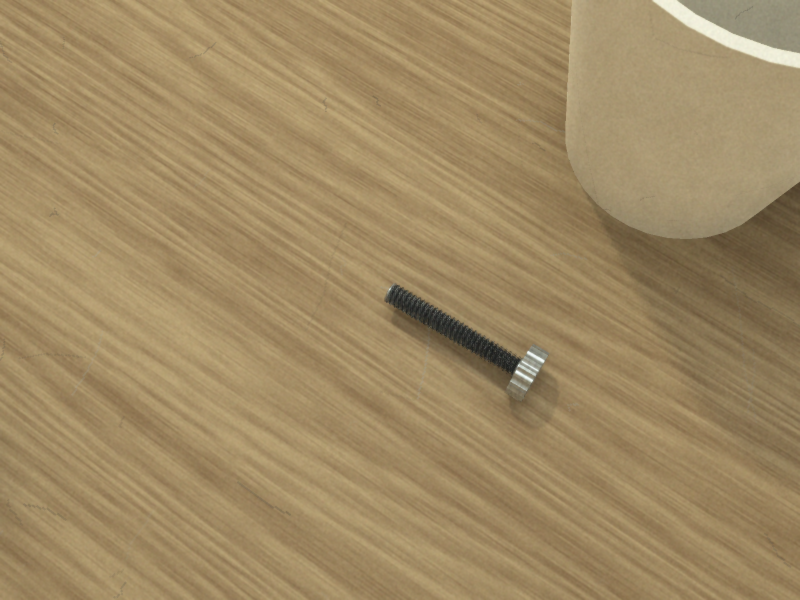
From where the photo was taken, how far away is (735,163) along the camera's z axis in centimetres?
19.9

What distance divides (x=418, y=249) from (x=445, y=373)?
36 mm

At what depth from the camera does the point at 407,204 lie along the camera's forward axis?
0.845 feet

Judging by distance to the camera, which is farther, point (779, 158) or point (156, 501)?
point (156, 501)

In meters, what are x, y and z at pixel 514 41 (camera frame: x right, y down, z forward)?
(0.034, -0.078, 0.276)

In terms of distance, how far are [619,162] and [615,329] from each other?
1.80 inches

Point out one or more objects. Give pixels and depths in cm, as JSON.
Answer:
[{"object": "bolt", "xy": [472, 340], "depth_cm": 23.4}]

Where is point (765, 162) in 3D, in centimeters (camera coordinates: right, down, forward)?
(7.8, -2.9, 19.8)

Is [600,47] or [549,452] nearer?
[600,47]

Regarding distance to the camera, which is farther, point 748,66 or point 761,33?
point 761,33

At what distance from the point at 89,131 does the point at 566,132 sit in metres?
0.136

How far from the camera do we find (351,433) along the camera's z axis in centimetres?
23.5

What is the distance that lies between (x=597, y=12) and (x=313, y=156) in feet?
0.334

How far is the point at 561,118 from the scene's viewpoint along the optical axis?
26.7 cm

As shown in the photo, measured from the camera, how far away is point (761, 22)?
0.824 ft

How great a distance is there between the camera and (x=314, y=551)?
22.4 cm

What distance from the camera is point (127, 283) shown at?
0.818 feet

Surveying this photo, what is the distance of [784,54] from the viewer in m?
0.159
